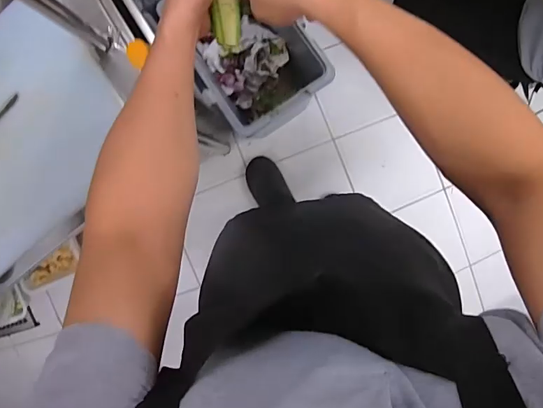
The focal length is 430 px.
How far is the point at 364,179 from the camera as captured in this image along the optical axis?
55.30 inches

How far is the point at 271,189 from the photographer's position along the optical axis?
1.382 meters

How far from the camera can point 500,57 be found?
1.486m

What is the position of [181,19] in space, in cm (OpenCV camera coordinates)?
(-9.1, -18.0, 39.1)

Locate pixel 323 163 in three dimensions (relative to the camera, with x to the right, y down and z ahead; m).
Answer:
(0.175, -0.136, 1.426)

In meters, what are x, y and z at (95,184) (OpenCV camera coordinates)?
(-0.145, -0.013, 0.335)

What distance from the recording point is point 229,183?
1.389 metres

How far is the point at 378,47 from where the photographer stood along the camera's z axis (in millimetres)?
296

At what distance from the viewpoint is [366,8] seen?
0.965 feet

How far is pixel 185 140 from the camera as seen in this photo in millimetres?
373

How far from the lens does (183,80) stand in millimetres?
389

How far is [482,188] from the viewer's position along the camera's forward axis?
0.908 ft
